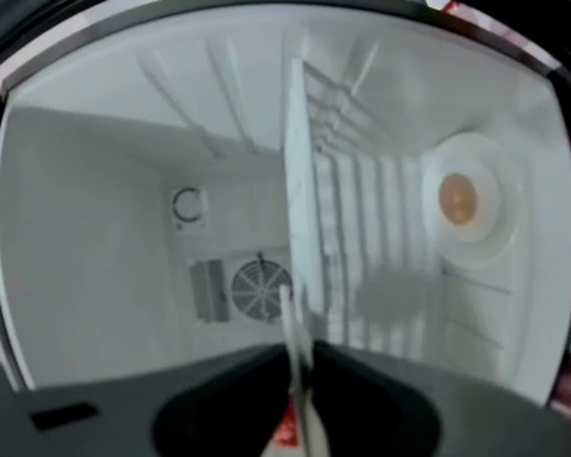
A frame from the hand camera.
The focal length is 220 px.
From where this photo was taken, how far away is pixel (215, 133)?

19.6 centimetres

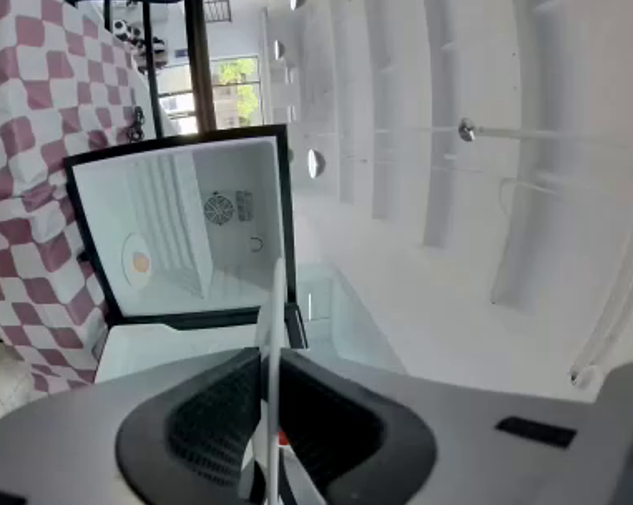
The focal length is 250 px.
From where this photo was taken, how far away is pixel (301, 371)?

9.1 centimetres

